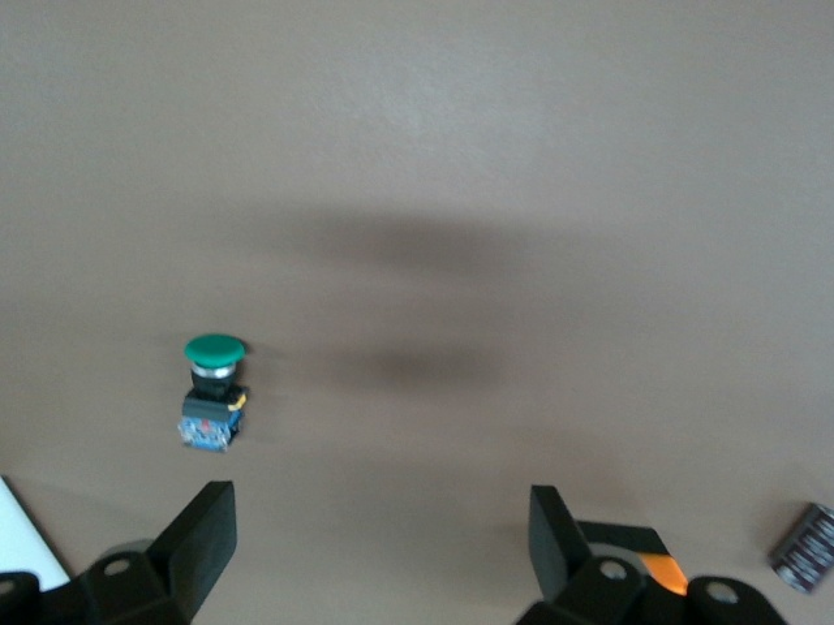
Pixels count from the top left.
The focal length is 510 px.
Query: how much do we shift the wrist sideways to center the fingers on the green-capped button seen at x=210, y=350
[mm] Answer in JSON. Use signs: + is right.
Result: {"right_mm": -130}
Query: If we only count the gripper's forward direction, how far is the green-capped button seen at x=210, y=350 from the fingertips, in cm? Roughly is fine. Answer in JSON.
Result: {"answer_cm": 18}
